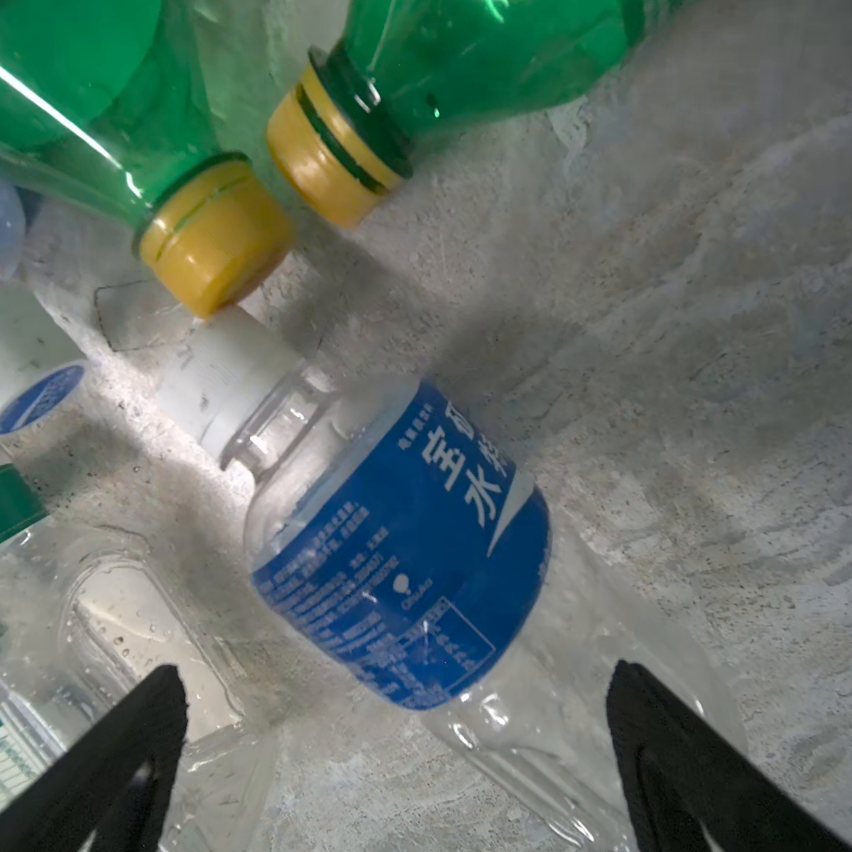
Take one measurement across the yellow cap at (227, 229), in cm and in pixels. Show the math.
Actual span: about 2.9 cm
Endpoints: (164, 285), (269, 193)
Apparent span = sqrt((269 - 164)^2 + (285 - 193)^2) = 140 px
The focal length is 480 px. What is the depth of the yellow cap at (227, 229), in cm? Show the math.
Distance = focal length * actual span / apparent span = 480 * 2.9 / 140 = 9.9 cm
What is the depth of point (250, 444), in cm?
10.7
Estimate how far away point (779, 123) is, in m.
0.119
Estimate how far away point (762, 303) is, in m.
0.131
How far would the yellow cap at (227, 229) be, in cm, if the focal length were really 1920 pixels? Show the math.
Distance = focal length * actual span / apparent span = 1920 * 2.9 / 140 = 39.8 cm
